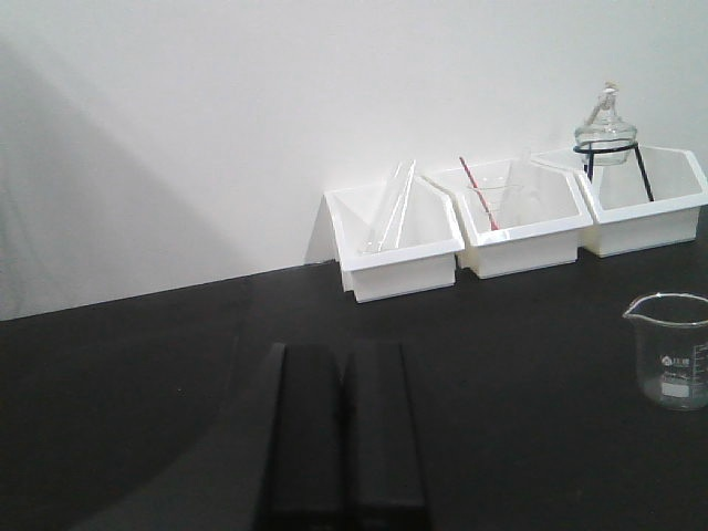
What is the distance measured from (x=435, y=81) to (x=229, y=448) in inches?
32.47

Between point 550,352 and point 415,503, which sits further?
point 550,352

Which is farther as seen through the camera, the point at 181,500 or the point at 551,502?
the point at 551,502

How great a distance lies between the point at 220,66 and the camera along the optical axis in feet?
2.635

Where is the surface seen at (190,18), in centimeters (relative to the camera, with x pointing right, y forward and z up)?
(-21.5, 78.2, 31.7)

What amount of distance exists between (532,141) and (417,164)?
190 millimetres

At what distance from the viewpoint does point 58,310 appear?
868 mm

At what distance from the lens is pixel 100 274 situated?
0.862 meters

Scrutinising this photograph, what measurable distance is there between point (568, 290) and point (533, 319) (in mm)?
82

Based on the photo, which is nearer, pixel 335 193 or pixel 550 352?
pixel 550 352

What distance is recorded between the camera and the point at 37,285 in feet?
2.809

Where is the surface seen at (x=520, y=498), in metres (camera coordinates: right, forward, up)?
(0.113, 0.351, -0.164)

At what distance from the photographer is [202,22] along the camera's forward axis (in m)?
0.785

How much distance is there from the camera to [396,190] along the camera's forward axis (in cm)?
86.8

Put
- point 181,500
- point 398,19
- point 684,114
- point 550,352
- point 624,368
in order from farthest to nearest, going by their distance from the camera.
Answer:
point 684,114 → point 398,19 → point 550,352 → point 624,368 → point 181,500

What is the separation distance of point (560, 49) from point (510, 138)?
0.496ft

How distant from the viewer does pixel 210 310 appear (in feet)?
2.487

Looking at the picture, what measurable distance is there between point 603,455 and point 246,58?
0.675 m

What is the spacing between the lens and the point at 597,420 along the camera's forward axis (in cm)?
41.1

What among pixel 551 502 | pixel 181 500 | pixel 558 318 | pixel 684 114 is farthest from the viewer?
pixel 684 114

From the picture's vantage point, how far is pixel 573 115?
0.881 m

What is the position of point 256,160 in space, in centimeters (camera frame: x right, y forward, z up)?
(-13.3, 84.3, 12.4)

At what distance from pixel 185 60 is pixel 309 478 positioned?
2.649 ft
